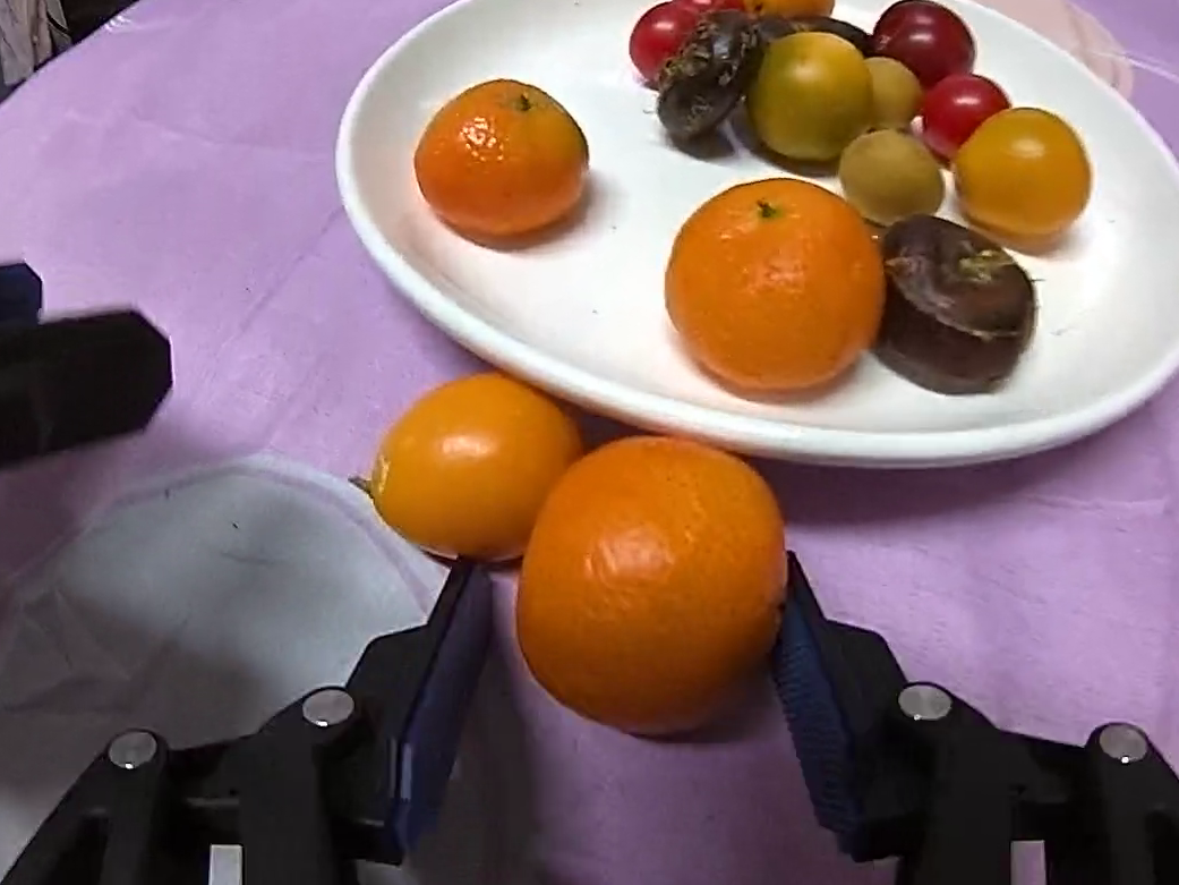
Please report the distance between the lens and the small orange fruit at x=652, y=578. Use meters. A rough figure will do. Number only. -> 0.09
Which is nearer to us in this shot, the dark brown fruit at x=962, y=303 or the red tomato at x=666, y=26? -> dark brown fruit
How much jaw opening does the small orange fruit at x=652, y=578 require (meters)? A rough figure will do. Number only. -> 0.04
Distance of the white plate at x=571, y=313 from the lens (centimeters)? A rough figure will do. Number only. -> 16
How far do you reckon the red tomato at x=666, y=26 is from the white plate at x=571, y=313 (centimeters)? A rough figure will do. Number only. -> 12
